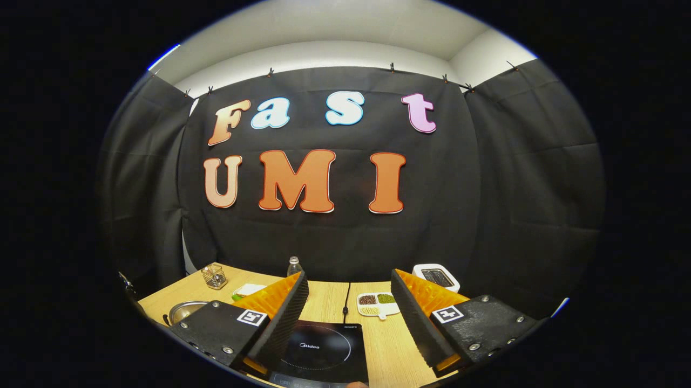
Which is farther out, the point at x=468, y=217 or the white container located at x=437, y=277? The point at x=468, y=217
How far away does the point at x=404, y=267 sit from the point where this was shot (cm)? Around 77.8 cm
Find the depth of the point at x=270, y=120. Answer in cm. Around 74.9 cm
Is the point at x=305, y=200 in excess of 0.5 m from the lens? Yes
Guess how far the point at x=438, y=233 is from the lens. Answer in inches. Around 30.5 in
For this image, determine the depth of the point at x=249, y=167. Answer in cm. Around 75.0 cm
